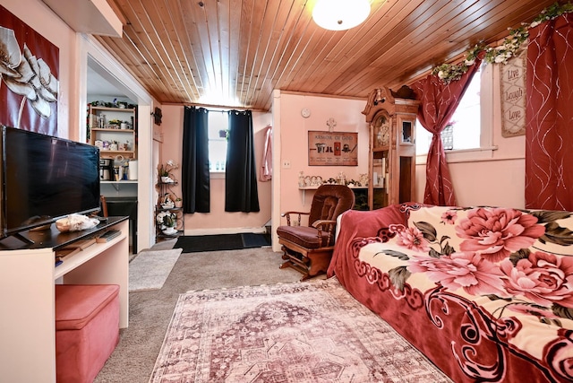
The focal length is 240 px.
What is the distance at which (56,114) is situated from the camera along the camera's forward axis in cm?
172

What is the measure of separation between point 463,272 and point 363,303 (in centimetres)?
80

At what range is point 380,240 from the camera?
7.23 feet

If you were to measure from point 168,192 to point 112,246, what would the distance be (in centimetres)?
286

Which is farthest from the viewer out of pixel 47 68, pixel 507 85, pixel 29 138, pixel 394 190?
pixel 394 190

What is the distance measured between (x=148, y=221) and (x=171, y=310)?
2060 mm

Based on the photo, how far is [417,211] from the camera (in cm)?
223

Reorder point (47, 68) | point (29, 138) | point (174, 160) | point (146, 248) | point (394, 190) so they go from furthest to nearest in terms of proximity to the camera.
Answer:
point (174, 160)
point (146, 248)
point (394, 190)
point (47, 68)
point (29, 138)

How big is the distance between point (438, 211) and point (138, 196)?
12.2ft

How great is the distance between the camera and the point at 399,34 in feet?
6.96

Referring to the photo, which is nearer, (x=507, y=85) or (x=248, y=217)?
(x=507, y=85)

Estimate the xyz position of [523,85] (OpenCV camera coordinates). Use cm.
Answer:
(186, -83, 191)

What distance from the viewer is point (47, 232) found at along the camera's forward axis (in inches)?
51.3

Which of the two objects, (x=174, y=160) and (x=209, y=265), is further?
(x=174, y=160)

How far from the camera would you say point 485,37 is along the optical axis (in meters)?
2.14

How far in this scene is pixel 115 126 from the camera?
377cm

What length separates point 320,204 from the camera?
10.4ft

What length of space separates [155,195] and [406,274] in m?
3.65

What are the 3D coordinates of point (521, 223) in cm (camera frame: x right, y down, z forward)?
(151, 21, 156)

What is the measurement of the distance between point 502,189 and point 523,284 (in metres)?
1.09

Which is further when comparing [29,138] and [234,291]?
[234,291]

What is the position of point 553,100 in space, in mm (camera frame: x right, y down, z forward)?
(1824, -617, 1664)

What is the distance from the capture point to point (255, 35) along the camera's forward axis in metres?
2.15
